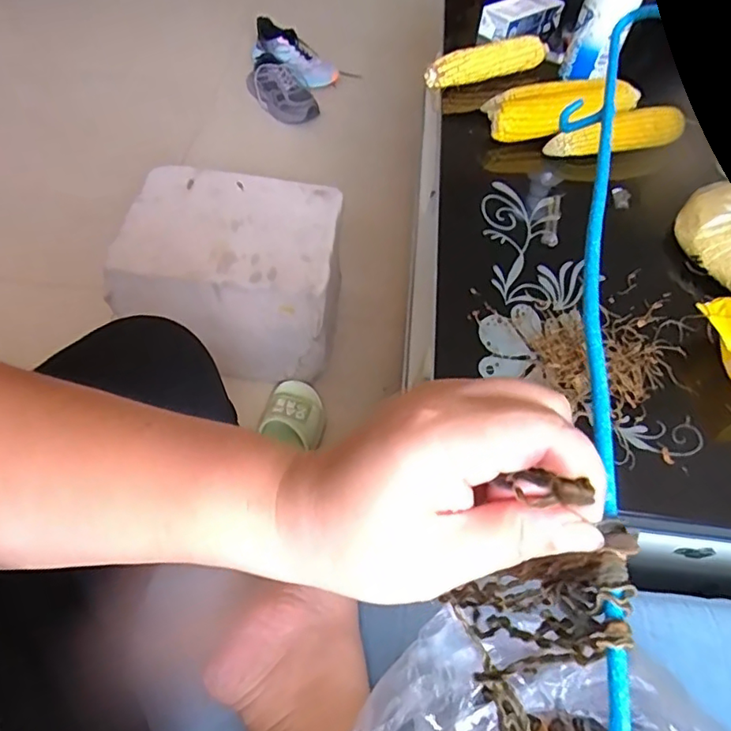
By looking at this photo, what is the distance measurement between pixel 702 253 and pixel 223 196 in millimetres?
712

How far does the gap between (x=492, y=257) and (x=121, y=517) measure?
46.2 centimetres

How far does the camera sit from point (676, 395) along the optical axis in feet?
1.641

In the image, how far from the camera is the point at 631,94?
0.712 metres

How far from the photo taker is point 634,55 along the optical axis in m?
0.714

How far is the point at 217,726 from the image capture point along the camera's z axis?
1.294 ft

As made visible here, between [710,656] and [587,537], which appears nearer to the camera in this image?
[587,537]

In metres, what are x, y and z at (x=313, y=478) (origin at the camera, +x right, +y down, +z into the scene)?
(-0.018, 0.040, 0.196)

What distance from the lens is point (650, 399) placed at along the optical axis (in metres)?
0.488

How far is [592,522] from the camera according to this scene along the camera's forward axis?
0.178 metres

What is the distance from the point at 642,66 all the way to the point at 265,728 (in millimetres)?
818

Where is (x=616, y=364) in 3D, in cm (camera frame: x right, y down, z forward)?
(22.7, -0.1, 50.8)

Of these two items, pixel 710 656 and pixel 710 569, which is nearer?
pixel 710 656

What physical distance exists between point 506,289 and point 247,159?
1.111 m

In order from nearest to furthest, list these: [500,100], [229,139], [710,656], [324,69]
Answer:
[710,656], [500,100], [229,139], [324,69]

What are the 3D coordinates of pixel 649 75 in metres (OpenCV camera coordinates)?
(0.361, -0.369, 0.716)

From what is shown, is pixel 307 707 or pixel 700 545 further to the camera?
pixel 700 545

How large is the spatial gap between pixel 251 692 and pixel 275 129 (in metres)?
1.421

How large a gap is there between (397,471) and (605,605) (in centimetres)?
7.6

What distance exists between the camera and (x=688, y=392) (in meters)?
0.508

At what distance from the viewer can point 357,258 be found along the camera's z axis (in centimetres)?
114.8

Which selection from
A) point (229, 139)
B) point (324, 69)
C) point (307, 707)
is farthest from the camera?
point (324, 69)

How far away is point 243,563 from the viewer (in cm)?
21.2
